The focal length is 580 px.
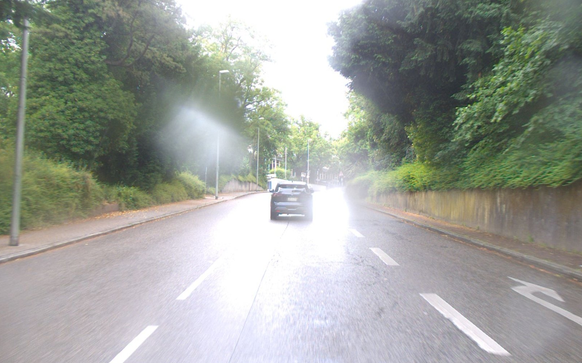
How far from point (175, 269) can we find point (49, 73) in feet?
54.2

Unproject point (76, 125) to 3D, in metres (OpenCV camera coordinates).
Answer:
(-8.57, -2.14, 23.69)

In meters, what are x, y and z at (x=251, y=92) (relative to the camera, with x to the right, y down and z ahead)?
(-5.20, -11.28, 77.83)

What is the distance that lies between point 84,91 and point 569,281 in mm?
20531

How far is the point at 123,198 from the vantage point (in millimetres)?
27676

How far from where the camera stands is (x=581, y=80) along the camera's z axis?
14352 millimetres

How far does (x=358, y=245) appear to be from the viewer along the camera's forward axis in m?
14.3

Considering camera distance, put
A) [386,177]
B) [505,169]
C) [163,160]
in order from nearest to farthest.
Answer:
[505,169] → [163,160] → [386,177]

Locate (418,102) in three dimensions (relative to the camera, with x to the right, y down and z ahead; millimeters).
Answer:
(5807, -3442, 26436)

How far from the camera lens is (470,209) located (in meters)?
21.1

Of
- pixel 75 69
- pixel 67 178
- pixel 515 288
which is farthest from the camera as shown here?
pixel 75 69

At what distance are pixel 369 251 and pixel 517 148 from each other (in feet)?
24.0

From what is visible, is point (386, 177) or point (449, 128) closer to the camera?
point (449, 128)

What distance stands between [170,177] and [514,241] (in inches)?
1147

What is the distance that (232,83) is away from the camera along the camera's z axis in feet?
203

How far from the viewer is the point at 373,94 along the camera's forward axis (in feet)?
82.6

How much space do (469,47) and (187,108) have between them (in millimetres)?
17401

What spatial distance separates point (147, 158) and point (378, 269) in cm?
2358

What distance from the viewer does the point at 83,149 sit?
23824mm

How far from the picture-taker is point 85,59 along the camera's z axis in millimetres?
24797

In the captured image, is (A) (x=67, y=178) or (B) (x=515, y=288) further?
(A) (x=67, y=178)

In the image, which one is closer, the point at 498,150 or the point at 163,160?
the point at 498,150

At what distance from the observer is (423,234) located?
1810cm
